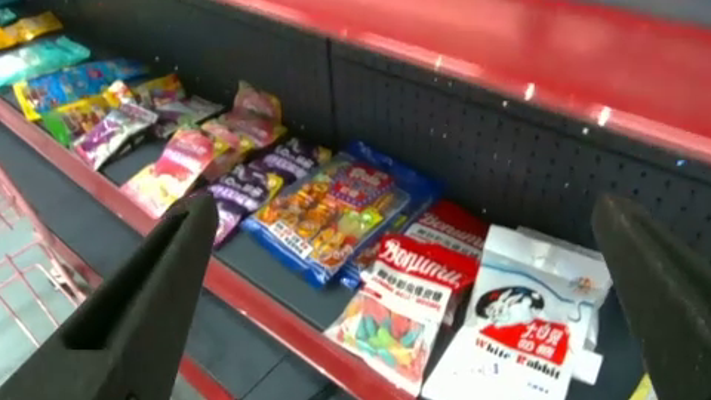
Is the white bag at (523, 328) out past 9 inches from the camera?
Yes.
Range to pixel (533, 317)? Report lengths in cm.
It's about 51.7 centimetres away.
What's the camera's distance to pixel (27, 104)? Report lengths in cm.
The depth is 94.0 centimetres.
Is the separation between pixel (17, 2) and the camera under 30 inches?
No.
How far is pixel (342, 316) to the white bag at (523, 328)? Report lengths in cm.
I'd say 20.2 centimetres.
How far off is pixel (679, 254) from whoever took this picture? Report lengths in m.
It's about 0.097 metres away.
